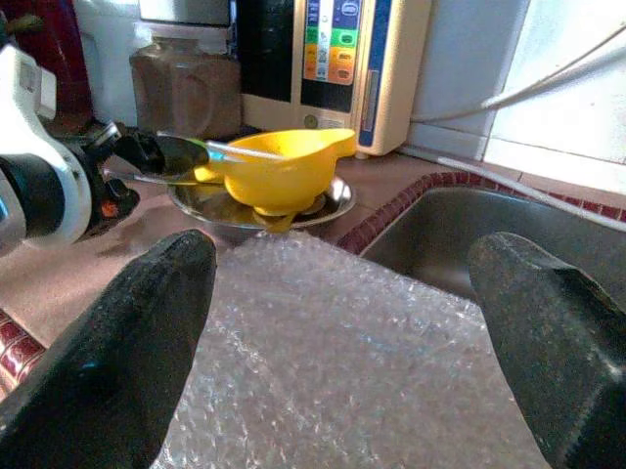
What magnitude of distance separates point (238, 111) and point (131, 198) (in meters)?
0.30

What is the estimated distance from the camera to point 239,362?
0.584 feet

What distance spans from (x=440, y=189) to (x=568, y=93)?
19.5 centimetres

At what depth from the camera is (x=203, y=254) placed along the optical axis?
9.0cm

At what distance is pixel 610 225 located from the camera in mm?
432

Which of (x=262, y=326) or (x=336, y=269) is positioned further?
(x=336, y=269)

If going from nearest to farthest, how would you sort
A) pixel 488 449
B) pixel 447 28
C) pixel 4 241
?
1. pixel 488 449
2. pixel 4 241
3. pixel 447 28

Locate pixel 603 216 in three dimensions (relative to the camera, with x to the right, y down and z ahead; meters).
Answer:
(0.320, -0.011, 0.437)

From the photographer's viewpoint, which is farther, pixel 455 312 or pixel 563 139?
pixel 563 139

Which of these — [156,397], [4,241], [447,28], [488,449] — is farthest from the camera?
[447,28]

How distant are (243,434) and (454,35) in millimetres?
551

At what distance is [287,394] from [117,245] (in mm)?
195

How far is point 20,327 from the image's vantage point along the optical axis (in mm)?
216

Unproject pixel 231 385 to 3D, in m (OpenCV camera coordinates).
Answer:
(-0.036, 0.068, 0.169)

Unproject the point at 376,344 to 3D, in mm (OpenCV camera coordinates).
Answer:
(29, 55, 185)

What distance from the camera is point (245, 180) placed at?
30.8 cm

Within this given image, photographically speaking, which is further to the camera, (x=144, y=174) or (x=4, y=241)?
(x=144, y=174)

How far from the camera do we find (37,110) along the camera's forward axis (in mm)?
229

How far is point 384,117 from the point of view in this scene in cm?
46.1

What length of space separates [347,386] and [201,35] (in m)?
0.44

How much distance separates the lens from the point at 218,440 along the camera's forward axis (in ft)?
0.49

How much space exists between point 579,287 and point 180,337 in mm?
75

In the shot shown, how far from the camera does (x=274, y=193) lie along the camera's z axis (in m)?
0.32
